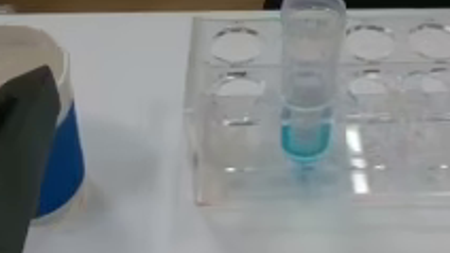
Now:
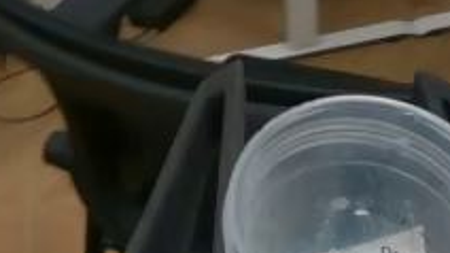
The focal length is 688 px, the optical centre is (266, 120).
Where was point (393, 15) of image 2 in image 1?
out of view
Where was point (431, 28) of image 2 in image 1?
out of view
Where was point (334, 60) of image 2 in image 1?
out of view
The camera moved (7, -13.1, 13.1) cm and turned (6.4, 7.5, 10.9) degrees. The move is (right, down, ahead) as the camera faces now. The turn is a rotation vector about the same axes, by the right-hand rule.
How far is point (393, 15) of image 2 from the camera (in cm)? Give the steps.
Match in image 1: out of view, so can't triangulate
Estimated depth ≈ 186.7 cm
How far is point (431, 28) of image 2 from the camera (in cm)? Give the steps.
Match in image 1: out of view, so can't triangulate
Estimated depth ≈ 177.7 cm
